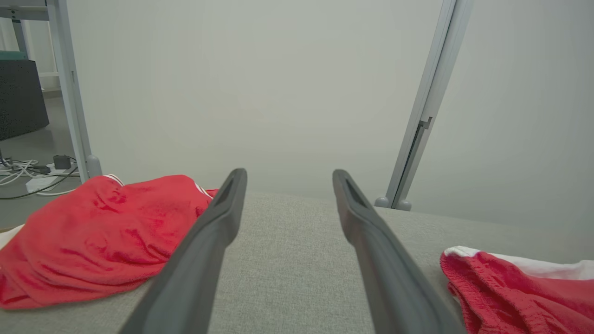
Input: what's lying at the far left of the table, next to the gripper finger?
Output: It's a crumpled piece of red fabric with some white trim, probably a garment.
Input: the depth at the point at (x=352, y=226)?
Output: 7.9 centimetres
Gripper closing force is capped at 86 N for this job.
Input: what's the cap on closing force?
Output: The closing force is capped at 86 N.
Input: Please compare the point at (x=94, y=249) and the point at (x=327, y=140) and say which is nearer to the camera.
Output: the point at (x=94, y=249)
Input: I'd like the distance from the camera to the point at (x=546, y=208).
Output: 67.0 centimetres
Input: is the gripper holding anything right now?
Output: No, there's nothing between the fingers.
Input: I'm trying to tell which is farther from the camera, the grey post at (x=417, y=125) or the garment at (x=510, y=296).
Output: the grey post
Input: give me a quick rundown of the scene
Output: Two gripper fingers reach out over a grey surface, with red and white cloth items on either side. Behind it are pale panels and metal posts, and some cables and a dark object are visible at the left edge.
